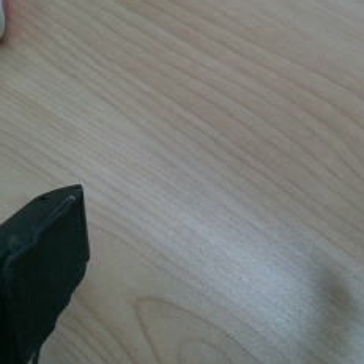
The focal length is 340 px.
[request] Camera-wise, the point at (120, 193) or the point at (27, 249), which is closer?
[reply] Going with the point at (27, 249).
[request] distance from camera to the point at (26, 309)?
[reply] It's about 2.6 inches away.
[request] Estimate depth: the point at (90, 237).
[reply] Roughly 5.1 inches from the viewpoint.
